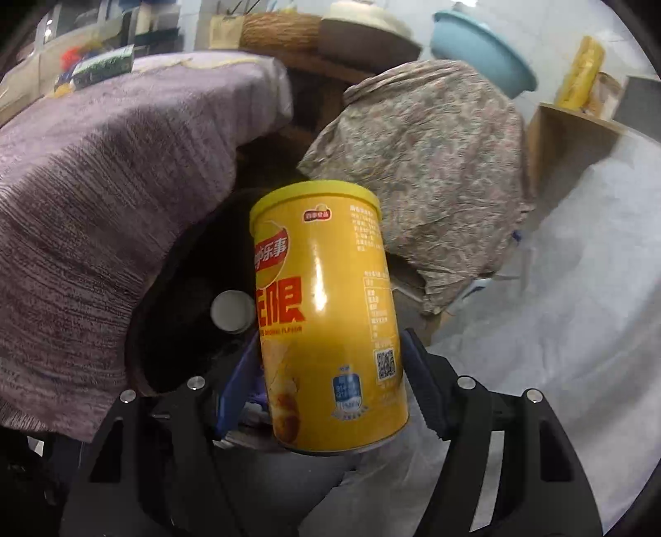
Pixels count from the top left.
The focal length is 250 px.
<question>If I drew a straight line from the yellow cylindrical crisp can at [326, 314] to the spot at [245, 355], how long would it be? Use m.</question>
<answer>0.040</answer>
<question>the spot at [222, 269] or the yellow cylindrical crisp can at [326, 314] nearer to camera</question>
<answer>yellow cylindrical crisp can at [326, 314]</answer>
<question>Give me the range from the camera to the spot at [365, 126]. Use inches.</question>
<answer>21.3</answer>
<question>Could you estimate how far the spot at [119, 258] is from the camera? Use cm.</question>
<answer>12.6</answer>
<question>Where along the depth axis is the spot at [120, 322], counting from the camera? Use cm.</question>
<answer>13.5</answer>
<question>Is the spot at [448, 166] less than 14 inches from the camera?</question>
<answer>No.</answer>
